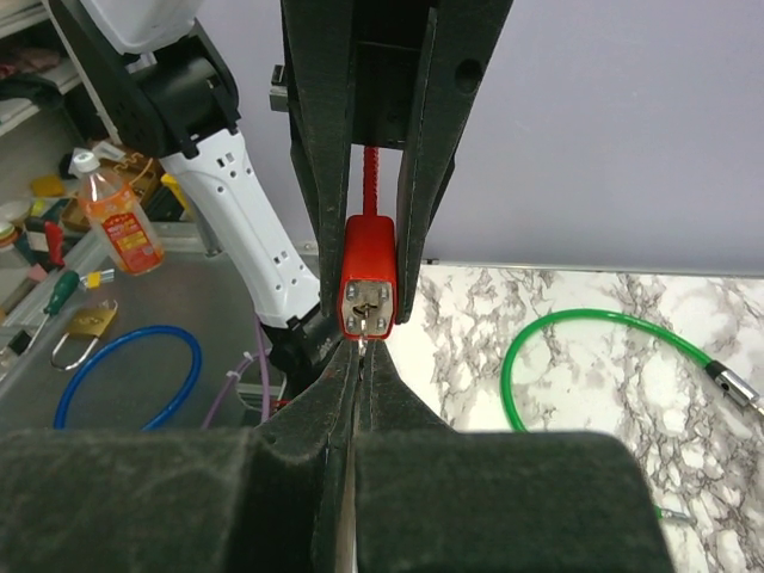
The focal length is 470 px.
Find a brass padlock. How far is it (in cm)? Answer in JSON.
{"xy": [88, 322], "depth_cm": 71.1}
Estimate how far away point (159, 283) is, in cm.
77.8
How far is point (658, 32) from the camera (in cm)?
52.6
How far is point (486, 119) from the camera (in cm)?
62.6
